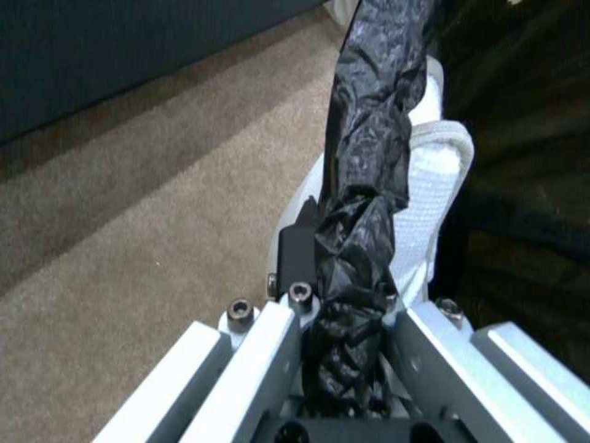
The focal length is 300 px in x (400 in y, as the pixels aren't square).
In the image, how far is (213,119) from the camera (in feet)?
1.985

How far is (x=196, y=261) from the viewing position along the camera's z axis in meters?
0.473

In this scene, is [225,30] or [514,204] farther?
[225,30]

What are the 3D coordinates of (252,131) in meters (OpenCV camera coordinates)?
(-0.084, -0.141, 0.627)

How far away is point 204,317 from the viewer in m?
0.442

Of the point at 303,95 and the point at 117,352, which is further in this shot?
the point at 303,95

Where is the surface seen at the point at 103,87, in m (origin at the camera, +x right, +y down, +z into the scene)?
(-0.203, -0.107, 0.318)

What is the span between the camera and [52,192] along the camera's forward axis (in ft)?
1.453

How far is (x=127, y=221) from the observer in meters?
0.463

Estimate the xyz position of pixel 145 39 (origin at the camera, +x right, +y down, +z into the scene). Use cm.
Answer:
(-16.8, -15.5, 33.8)

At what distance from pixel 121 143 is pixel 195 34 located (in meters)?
0.225

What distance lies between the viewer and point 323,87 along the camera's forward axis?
769 mm

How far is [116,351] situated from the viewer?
38.8cm

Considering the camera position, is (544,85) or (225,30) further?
(225,30)

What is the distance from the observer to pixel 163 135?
549 millimetres

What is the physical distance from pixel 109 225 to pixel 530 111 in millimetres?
507

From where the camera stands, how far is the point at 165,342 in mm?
412

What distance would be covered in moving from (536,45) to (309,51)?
69.7cm

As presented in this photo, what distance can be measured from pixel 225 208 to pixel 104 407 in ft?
0.898

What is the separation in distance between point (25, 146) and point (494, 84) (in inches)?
23.88

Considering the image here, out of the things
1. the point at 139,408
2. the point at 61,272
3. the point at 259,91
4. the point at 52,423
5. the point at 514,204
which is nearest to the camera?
the point at 139,408

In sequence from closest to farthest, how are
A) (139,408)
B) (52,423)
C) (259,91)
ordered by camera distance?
(139,408) → (52,423) → (259,91)

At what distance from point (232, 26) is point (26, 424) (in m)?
0.450
